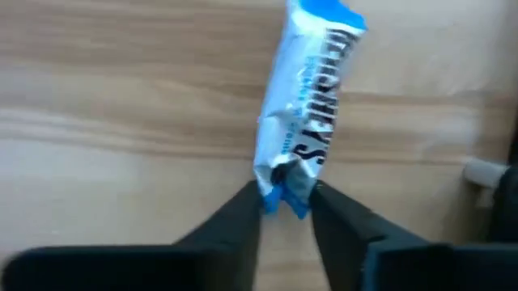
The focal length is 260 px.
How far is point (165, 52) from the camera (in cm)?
10.7
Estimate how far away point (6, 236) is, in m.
0.114
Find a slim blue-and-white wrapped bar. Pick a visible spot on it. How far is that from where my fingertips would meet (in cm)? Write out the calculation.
Where the fingertips would meet: pixel (289, 190), depth ≈ 10.9 cm
Slim blue-and-white wrapped bar: pixel (307, 113), depth ≈ 8.8 cm
Ahead = object depth − fingertip depth = 8.8 − 10.9 = -2.1 cm
Right of the fingertips ≈ 0.4 cm
Down from the fingertips ≈ -2.9 cm
Straight-line distance = √(ahead² + right² + down²) = √((-2.1)² + 0.4² + (-2.9)²) = 3.6 cm
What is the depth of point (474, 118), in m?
0.120
